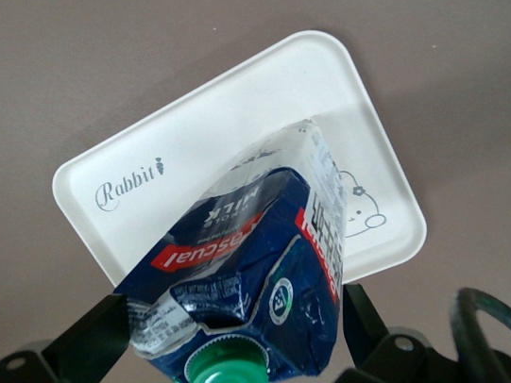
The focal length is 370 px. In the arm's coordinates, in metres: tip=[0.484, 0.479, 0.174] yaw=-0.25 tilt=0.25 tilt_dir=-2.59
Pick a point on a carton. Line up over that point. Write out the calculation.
Carton: at (257, 280)
Going straight down, the gripper lands at: (235, 290)
Error right in the image ~ 0.015 m
Error up in the image ~ 0.025 m
Image right, in the arm's axes = (cos(yaw), sin(yaw)) = (cos(-0.25), sin(-0.25)) = (0.969, -0.247)
Image up, in the arm's axes = (-sin(yaw), cos(yaw)) = (0.247, 0.969)
Move = error right * image right + error up * image up = 0.015 * (0.969, -0.247) + 0.025 * (0.247, 0.969) = (0.021, 0.021) m
Target = tip + move = (0.484, 0.479) + (0.021, 0.021) = (0.505, 0.500) m
Distance to move = sqrt(0.021**2 + 0.021**2) = 0.030 m
Lined up to begin with (within 0.02 m)? 0.030 >= 0.02, so no
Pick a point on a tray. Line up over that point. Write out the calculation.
Tray: at (239, 119)
Going straight down, the gripper lands at: (235, 290)
Error right in the image ~ -0.033 m
Error up in the image ~ 0.045 m
Image right, in the arm's axes = (cos(yaw), sin(yaw)) = (cos(-0.25), sin(-0.25)) = (0.969, -0.247)
Image up, in the arm's axes = (-sin(yaw), cos(yaw)) = (0.247, 0.969)
Move = error right * image right + error up * image up = -0.033 * (0.969, -0.247) + 0.045 * (0.247, 0.969) = (-0.021, 0.052) m
Target = tip + move = (0.484, 0.479) + (-0.021, 0.052) = (0.463, 0.531) m
Distance to move = sqrt((-0.021)**2 + 0.052**2) = 0.056 m
Lined up to begin with (within 0.02 m)? 0.056 >= 0.02, so no
